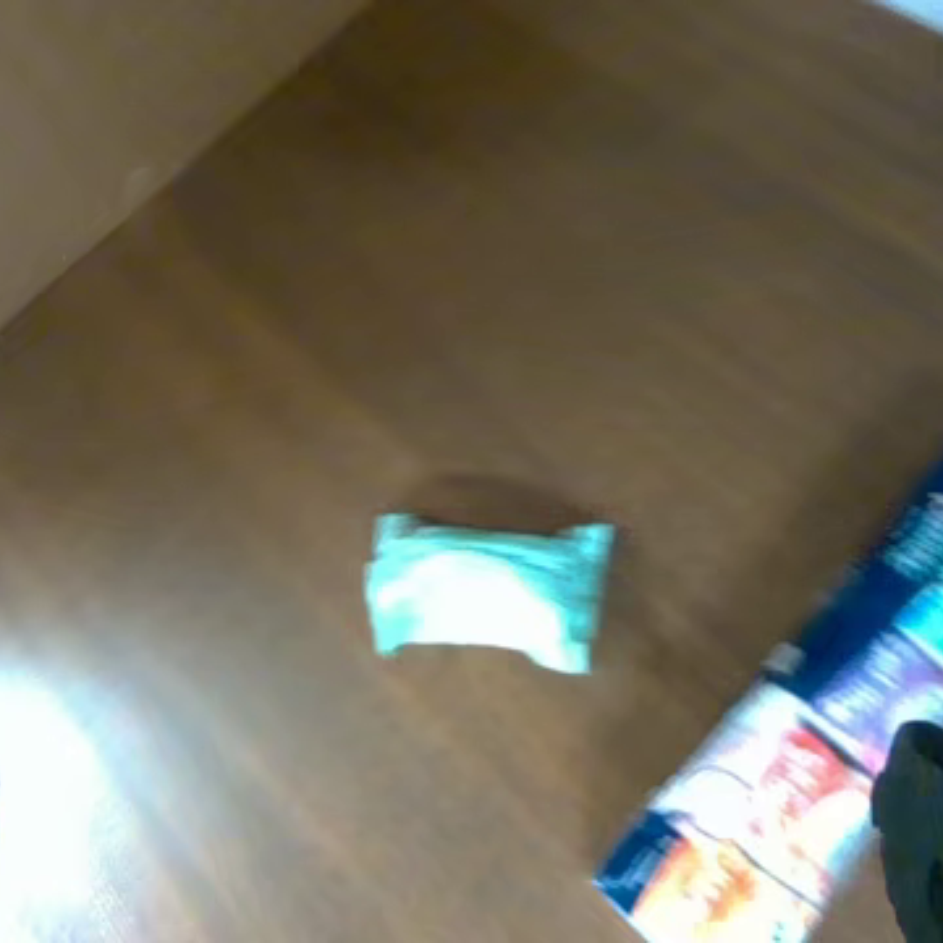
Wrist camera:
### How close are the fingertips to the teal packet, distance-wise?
roughly 31.9 cm

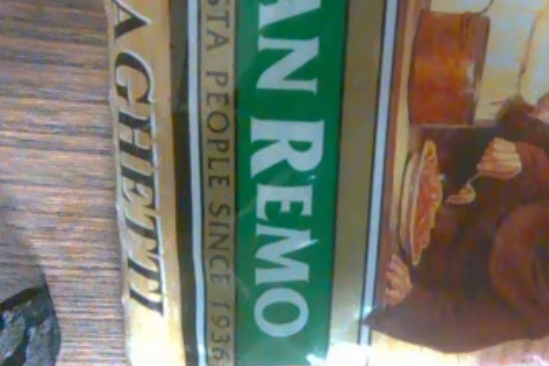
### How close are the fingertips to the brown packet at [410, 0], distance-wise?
roughly 6.0 cm

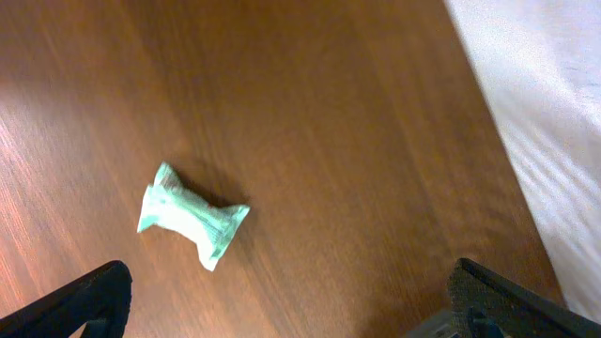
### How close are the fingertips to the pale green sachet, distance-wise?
roughly 28.4 cm

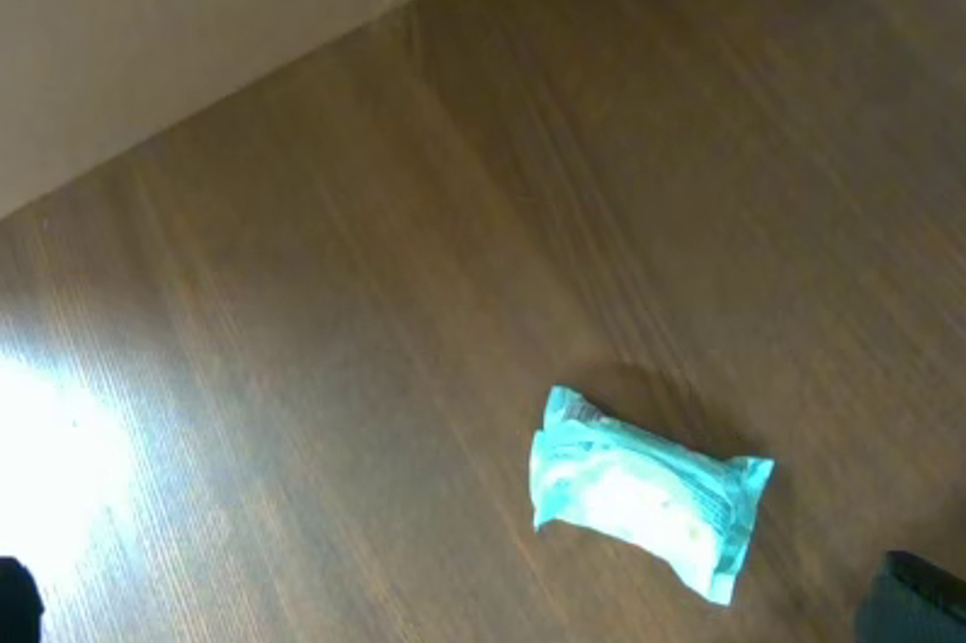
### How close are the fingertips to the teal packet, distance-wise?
roughly 30.7 cm

